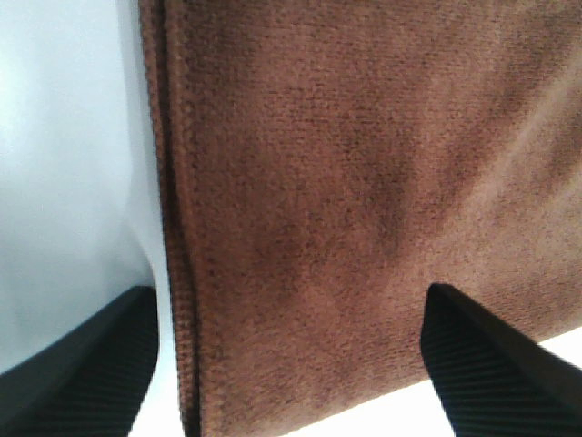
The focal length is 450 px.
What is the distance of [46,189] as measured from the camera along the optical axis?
0.11 m

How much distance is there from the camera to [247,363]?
0.13 meters

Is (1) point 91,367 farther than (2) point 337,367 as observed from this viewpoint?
No

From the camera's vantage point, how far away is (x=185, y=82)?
10.6cm

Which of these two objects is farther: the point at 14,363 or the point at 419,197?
the point at 419,197

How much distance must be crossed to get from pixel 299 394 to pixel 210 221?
6.7 cm

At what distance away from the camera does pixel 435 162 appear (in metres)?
0.14

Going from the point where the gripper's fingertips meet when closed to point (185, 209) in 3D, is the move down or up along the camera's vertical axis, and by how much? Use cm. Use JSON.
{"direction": "up", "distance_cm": 2.9}

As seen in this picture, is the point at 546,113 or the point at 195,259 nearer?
the point at 195,259

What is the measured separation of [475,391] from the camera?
0.09 m

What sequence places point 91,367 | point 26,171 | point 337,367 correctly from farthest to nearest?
point 337,367 → point 26,171 → point 91,367

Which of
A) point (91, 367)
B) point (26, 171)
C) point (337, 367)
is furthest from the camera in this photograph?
point (337, 367)

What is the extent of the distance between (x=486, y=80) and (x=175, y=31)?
0.321 ft

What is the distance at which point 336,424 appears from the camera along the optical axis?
0.16 meters

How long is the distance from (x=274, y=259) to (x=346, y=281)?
2.7 centimetres

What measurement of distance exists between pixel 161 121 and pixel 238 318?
0.06 metres

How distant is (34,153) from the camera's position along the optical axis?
10.3 centimetres

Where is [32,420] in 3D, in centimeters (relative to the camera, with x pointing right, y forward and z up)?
(-3.6, 6.3, -3.1)

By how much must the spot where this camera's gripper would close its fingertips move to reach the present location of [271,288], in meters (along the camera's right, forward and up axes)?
(-0.005, 0.010, 0.006)

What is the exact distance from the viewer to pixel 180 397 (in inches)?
4.96

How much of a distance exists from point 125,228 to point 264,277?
0.132 ft

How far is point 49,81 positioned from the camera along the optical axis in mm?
101

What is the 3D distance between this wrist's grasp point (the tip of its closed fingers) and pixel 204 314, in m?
0.02

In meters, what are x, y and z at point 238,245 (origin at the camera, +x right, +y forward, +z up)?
(-0.014, 0.123, -0.013)

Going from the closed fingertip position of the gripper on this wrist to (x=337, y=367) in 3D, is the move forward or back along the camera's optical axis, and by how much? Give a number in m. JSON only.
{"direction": "forward", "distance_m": 0.029}

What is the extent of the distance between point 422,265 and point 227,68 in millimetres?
92

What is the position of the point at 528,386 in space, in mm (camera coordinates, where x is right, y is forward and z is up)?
(39, 74, -31)
